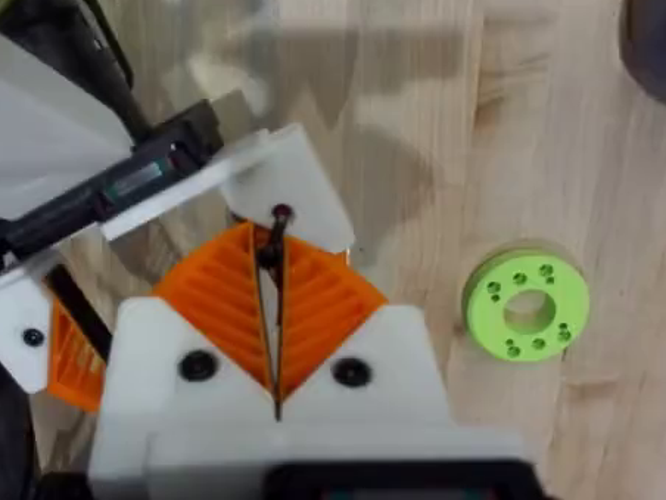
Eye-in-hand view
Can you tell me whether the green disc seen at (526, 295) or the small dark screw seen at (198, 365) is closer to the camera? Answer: small dark screw
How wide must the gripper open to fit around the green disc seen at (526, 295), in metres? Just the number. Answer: 0.089
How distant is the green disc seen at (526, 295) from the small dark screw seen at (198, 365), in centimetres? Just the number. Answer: 35.1
